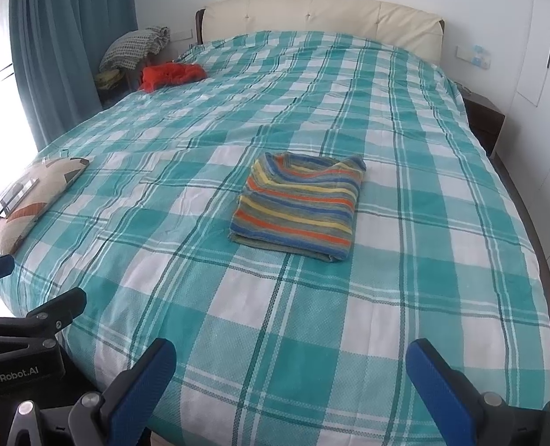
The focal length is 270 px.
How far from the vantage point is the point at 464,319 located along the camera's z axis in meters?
0.298

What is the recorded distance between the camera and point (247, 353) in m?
0.297

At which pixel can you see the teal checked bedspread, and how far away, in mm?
(286, 312), 333 mm

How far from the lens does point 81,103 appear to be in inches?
60.76

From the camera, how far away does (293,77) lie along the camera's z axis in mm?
1196

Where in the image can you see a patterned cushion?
(32, 200)

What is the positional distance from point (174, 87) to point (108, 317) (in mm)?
1324

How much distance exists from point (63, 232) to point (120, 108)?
0.986 meters

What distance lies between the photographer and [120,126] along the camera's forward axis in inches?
36.30

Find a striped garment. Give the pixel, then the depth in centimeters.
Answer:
[301, 206], 47.3 centimeters

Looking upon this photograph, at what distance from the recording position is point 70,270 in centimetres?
40.5

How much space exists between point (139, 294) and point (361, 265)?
1.111ft

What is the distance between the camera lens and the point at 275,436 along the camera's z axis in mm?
235

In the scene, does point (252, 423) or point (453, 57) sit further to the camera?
point (453, 57)

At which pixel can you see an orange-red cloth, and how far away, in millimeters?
[171, 75], 1314 millimeters

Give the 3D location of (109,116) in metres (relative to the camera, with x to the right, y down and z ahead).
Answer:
(-0.836, -0.574, 1.118)

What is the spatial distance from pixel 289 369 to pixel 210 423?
0.411 feet

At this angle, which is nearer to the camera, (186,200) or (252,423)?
(252,423)

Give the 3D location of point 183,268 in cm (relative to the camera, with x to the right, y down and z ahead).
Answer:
(-14.1, 6.7, 39.3)

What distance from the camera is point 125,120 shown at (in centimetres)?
97.3
